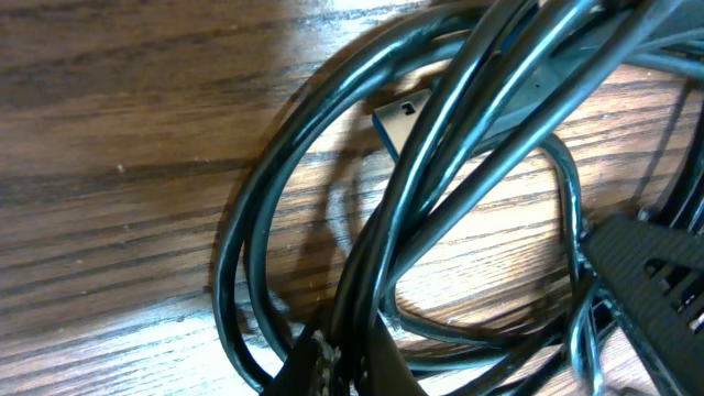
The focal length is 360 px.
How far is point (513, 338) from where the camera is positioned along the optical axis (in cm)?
13.2

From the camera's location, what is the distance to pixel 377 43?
0.214 ft

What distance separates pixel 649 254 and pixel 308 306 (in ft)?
0.320

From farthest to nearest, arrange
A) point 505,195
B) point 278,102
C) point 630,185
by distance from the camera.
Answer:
point 630,185, point 505,195, point 278,102

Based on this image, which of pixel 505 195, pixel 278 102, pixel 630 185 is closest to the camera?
pixel 278 102

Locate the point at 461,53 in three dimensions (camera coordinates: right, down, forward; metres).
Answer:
(0.020, -0.027, 0.065)

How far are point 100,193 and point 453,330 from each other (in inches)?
4.18

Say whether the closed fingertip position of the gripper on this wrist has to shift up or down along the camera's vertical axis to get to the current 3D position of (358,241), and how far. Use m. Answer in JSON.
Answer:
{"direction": "up", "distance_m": 0.024}

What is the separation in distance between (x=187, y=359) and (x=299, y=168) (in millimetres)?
55

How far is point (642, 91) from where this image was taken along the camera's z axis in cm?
10.0

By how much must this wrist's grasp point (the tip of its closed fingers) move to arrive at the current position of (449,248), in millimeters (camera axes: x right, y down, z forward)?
(28, -20, 6)

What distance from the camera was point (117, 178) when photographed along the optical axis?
62 millimetres

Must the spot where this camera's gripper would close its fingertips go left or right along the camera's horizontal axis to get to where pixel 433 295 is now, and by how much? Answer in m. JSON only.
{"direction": "right", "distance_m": 0.026}

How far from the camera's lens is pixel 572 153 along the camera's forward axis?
0.332ft

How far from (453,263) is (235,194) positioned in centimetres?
6.6

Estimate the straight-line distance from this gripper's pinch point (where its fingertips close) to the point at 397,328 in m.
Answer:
0.019

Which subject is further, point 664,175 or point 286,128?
point 664,175

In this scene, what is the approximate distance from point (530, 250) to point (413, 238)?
0.062 meters

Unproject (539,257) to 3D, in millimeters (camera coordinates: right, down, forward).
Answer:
(63, 20, 120)

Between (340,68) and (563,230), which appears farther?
(563,230)

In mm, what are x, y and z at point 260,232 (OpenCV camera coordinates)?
(-19, 7, 74)

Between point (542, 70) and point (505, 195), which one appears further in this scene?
point (505, 195)

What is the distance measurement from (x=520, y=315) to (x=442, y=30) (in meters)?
0.110

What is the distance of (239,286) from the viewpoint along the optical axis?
0.081m

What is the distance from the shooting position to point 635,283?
0.101m

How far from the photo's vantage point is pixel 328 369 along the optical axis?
0.076 meters

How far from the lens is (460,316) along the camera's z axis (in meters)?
0.119
